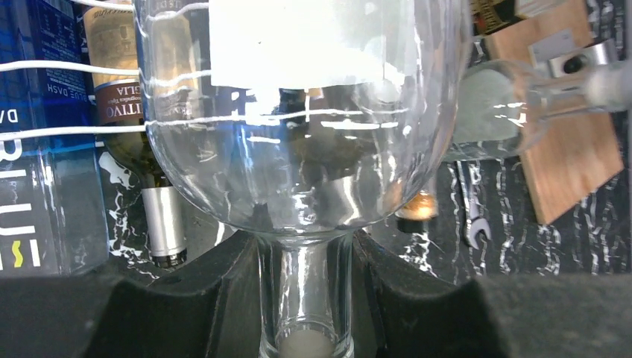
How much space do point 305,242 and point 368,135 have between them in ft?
0.127

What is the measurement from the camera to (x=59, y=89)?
0.233 meters

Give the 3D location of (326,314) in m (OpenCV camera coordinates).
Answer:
(0.006, 0.045, 0.111)

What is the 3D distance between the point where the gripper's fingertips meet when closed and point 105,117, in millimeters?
187

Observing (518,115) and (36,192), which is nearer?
(36,192)

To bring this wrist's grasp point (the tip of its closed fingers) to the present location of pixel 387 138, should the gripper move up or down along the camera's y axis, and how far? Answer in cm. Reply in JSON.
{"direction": "up", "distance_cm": 3.0}

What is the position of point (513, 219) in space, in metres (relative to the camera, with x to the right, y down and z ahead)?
(0.314, 0.058, 0.493)

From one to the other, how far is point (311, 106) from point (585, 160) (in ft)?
2.109

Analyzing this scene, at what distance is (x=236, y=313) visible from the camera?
0.077 meters

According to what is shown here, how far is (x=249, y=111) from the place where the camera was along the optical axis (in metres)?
0.082

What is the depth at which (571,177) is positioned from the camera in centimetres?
52.0

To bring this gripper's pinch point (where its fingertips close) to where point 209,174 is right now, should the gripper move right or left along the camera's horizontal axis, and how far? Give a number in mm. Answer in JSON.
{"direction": "left", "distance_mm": 26}

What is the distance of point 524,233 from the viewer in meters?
0.502

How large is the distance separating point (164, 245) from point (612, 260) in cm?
75.8

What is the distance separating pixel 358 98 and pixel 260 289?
0.235 feet

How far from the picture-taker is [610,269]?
23.10 inches

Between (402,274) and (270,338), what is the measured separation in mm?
61

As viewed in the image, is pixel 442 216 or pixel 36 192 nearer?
pixel 36 192

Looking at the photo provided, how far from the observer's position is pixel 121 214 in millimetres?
304

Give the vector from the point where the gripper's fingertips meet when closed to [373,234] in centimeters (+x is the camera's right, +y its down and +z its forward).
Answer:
(8.2, 4.8, 25.4)

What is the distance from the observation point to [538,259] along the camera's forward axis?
20.33 inches

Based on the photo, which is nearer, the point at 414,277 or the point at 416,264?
the point at 414,277

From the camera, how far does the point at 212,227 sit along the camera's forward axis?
33.4 centimetres

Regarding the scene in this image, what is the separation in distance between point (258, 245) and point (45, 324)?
7.7 cm

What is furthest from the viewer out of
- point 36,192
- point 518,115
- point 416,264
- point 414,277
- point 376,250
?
point 416,264

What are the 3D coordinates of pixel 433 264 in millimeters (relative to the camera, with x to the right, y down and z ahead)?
(168, 112, 439)

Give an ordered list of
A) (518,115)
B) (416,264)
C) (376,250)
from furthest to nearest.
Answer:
(416,264) → (518,115) → (376,250)
